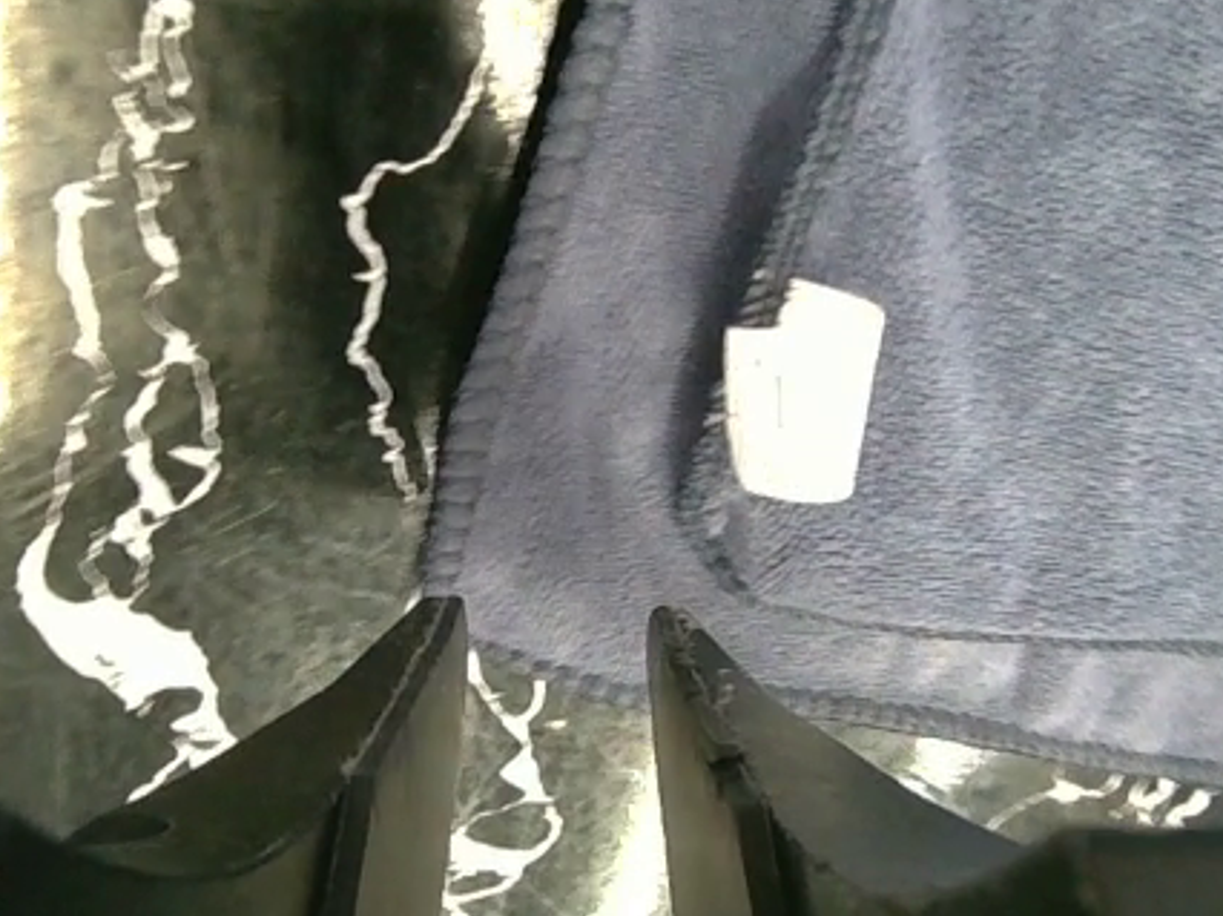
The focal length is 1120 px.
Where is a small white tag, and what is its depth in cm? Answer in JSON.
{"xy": [799, 377], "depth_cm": 15.1}
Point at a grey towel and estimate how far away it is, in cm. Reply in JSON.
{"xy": [1103, 90], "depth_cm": 15.5}
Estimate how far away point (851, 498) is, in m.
0.173
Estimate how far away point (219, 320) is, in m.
0.144
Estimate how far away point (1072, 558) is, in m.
0.198
